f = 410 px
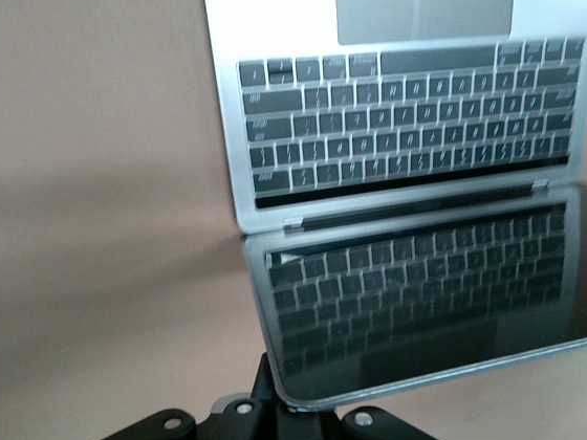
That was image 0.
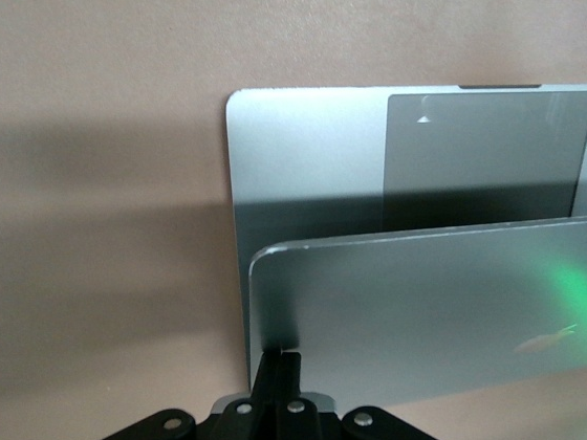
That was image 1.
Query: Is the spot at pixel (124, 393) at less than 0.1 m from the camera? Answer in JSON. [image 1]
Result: {"result": false}
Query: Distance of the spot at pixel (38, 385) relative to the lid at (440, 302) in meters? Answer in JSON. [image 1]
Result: {"result_m": 0.226}
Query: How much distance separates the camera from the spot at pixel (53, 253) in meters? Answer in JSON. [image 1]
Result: {"result_m": 0.212}
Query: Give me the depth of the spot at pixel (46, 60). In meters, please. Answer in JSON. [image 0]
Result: {"result_m": 0.252}
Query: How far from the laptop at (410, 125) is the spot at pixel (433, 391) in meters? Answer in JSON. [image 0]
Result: {"result_m": 0.274}
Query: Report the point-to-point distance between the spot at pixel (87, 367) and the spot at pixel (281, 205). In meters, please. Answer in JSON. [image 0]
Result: {"result_m": 0.200}
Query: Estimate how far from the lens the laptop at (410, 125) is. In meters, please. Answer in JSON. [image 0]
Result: {"result_m": 0.307}
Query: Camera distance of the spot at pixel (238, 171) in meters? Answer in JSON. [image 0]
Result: {"result_m": 0.293}
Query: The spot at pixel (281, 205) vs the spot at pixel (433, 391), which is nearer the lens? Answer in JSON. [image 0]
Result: {"result": "spot at pixel (281, 205)"}
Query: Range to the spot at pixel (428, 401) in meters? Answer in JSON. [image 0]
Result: {"result_m": 0.413}
